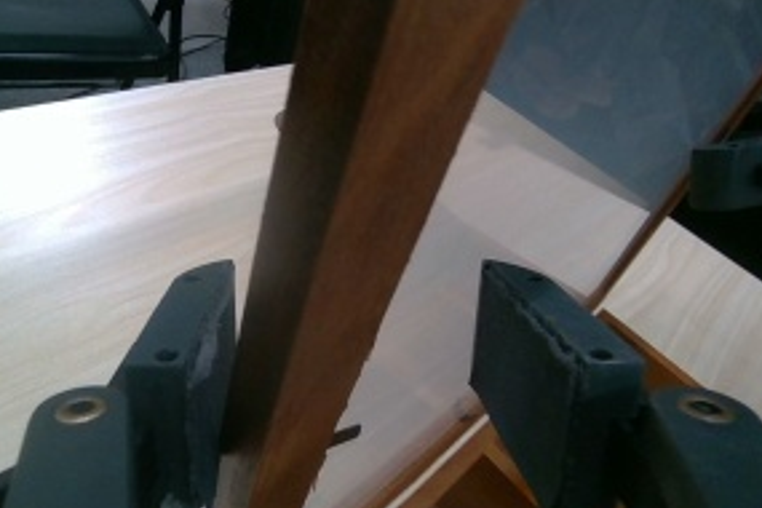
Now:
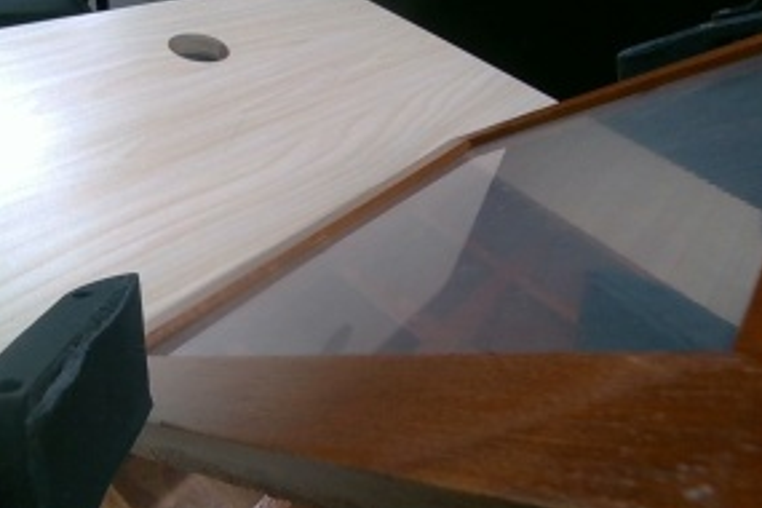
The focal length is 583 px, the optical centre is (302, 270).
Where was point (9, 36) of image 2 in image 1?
[116, 102]
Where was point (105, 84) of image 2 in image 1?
[213, 167]
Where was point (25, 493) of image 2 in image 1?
on the gripper
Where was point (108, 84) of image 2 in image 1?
[216, 167]
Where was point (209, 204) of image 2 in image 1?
hidden
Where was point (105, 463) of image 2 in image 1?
on the gripper
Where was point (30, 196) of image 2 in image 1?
[143, 306]
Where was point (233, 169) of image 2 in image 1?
hidden
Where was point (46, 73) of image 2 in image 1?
[154, 150]
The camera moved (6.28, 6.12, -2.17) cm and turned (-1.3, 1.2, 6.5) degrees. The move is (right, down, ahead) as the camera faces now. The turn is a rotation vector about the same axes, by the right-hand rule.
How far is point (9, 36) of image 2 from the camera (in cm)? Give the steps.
In image 1: (116, 102)
Lens distortion: small
Corrected for the turn = (116, 102) rotated by (1.3, -1.2, -6.5) degrees = (82, 110)
Shift in y = 110 - 36 = 74 px
Pixels from centre = 110 - 270 = -160 px
Depth = (focal length * move down - pixels from centre * move ahead) / shift = (583 * 6.12 - (-160) * (-2.17)) / 74 = (3567.96 - 347.2) / 74 = 3220.76 / 74 = 43.5 cm
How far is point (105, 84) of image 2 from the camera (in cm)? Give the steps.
In image 1: (213, 167)
Lens distortion: small
Corrected for the turn = (213, 167) rotated by (1.3, -1.2, -6.5) degrees = (188, 164)
Shift in x = 188 - 105 = 83 px
Pixels from centre = 188 - 302 = -114 px
Depth = (focal length * move right - pixels from centre * move ahead) / shift = (583 * 6.28 - (-114) * (-2.17)) / 83 = (3661.24 - 247.38) / 83 = 3413.86 / 83 = 41.1 cm
